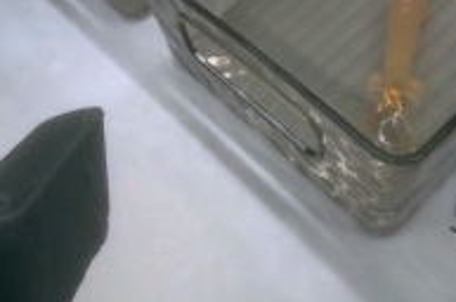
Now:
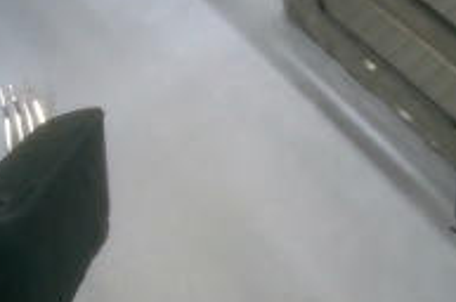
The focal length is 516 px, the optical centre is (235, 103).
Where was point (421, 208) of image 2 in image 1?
[295, 230]
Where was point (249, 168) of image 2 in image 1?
[140, 207]
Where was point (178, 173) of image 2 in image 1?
hidden
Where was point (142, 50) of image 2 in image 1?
[44, 102]
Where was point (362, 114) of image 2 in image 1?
[243, 146]
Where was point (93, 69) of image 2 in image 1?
out of view
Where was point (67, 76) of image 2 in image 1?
out of view
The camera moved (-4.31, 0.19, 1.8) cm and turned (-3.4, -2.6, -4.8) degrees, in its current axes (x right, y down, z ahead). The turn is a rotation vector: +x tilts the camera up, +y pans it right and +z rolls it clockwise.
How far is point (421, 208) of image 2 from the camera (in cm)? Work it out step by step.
Same point in image 1: (295, 230)
Lens distortion: small
Corrected for the turn = (295, 230) rotated by (3.4, 2.6, 4.8) degrees = (308, 204)
Parallax in x = 308 − 421 = -113 px
Pixels from centre = 308 − 235 = 73 px
Depth = (focal length × move right − pixels from centre × move ahead) / parallax = (516 × (-4.31) − 73 × 1.8) / (-113) = (-2223.96 − 131.4) / (-113) = -2355.36 / (-113) = 20.8 cm
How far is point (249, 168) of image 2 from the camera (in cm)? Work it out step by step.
Same point in image 1: (140, 207)
Lens distortion: small
Corrected for the turn = (140, 207) rotated by (3.4, 2.6, 4.8) degrees = (158, 168)
Parallax in x = 158 − 249 = -91 px
Pixels from centre = 158 − 235 = -77 px
Depth = (focal length × move right − pixels from centre × move ahead) / parallax = (516 × (-4.31) − (-77) × 1.8) / (-91) = (-2223.96 − (-138.6)) / (-91) = -2085.36 / (-91) = 22.9 cm
